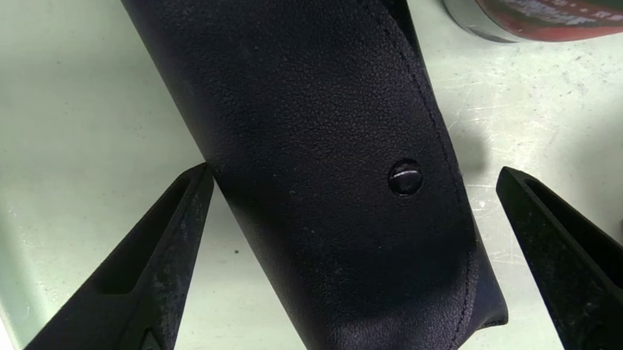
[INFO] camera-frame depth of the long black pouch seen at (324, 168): 10 centimetres.
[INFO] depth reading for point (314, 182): 10 centimetres.
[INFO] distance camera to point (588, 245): 8 centimetres.
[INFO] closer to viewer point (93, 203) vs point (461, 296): Point (461, 296).
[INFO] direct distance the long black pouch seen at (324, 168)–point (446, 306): 6 centimetres.
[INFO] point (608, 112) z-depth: 13 centimetres.
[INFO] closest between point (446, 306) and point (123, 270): Point (123, 270).
